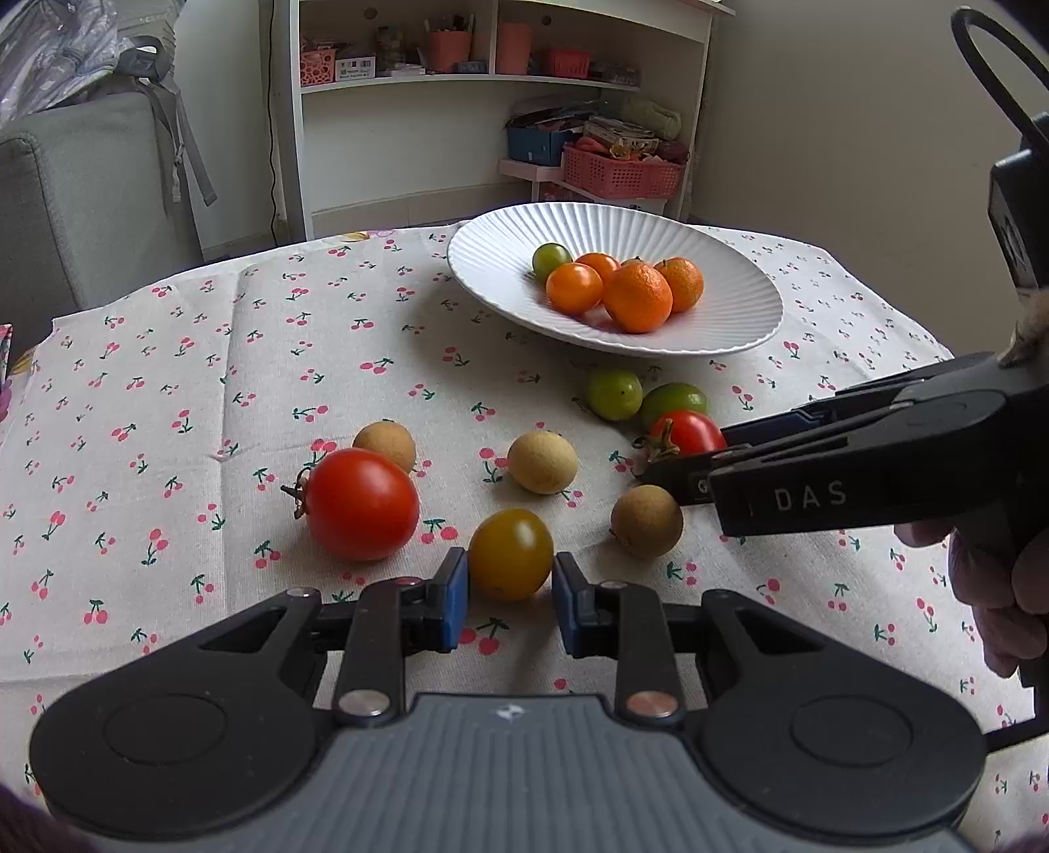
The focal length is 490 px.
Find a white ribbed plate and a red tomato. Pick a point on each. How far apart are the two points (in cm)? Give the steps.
White ribbed plate: pixel (737, 315), depth ≈ 26.8 cm
Red tomato: pixel (362, 504), depth ≈ 15.1 cm
Offset across the image ≈ 21.2 cm
Depth offset = 26.8 − 15.1 = 11.7 cm
Total distance = √(offset across the image² + depth offset²) = √(21.2² + 11.7²) = 24.2 cm
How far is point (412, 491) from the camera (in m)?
0.164
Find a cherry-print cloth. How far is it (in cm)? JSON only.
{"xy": [158, 422], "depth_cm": 21.1}
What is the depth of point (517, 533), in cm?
14.8
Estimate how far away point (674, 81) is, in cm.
96.4
